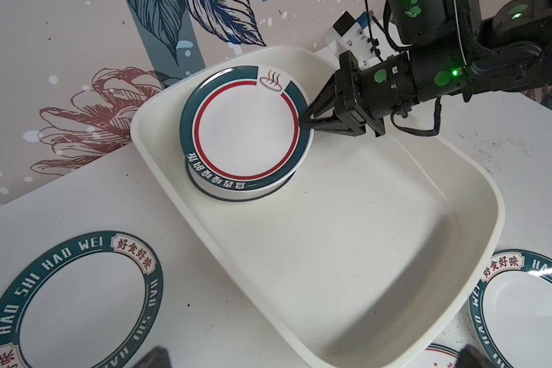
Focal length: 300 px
The plastic bin at (347, 261) sits, compared with the red-ringed plate at (246, 130), to the right in the photo.
The red-ringed plate at (246, 130) is the target; the vertical direction the plastic bin at (347, 261) needs to travel in the image is up.
